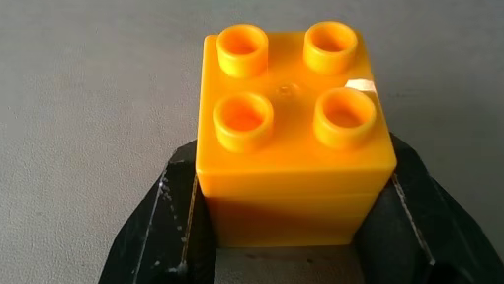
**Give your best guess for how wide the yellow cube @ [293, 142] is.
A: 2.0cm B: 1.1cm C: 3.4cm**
C

